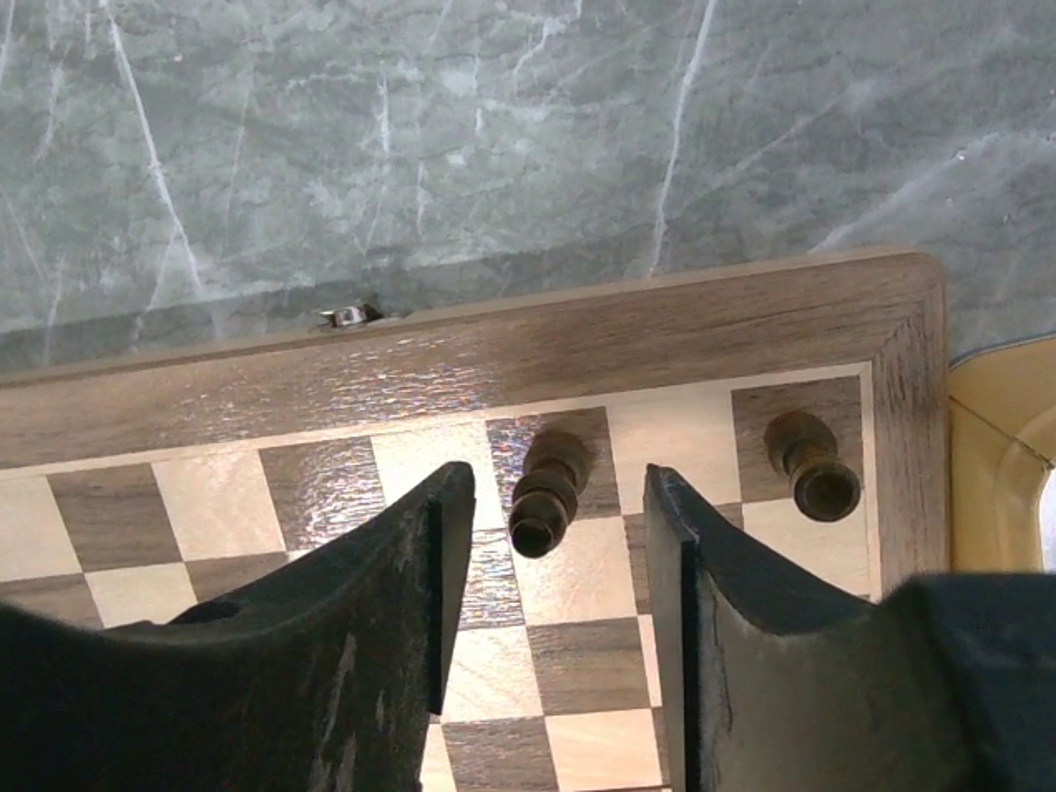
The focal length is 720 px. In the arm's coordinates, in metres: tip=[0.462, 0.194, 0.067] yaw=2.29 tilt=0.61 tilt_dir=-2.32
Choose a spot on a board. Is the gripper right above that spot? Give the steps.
Board: pixel (115, 518)
Spot straight below the gripper: (563, 462)
Offset right in the picture ≈ -0.126 m
Offset up in the picture ≈ -0.029 m
Picture right, in the arm's axes = (cos(yaw), sin(yaw)) = (cos(2.29), sin(2.29)) = (-0.659, 0.752)
Picture up, in the arm's axes = (-sin(yaw), cos(yaw)) = (-0.752, -0.659)
Move = offset right × picture right + offset up × picture up = -0.126 × (-0.659, 0.752) + (-0.029) × (-0.752, -0.659) = (0.105, -0.076) m
Goal = tip + move = (0.462, 0.194) + (0.105, -0.076) = (0.567, 0.118) m
Distance to move = √(0.105² + (-0.076)²) = 0.130 m
Lined up (within 0.02 m)? 0.130 ≥ 0.02, so no
